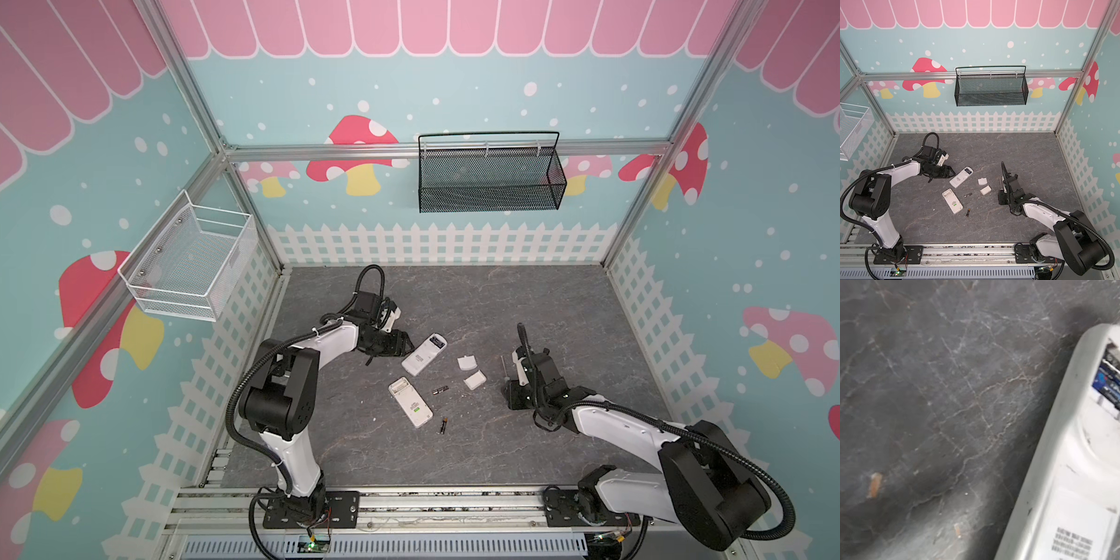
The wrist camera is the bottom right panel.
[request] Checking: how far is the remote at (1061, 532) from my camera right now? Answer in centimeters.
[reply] 13.0 cm.
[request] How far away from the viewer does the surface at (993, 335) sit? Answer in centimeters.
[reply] 13.0 cm.
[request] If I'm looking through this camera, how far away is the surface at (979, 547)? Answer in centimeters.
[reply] 13.3 cm.
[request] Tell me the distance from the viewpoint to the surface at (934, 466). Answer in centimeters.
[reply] 12.3 cm.
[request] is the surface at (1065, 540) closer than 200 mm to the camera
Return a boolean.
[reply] True
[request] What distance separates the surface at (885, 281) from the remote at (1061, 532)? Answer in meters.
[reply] 0.119 m.
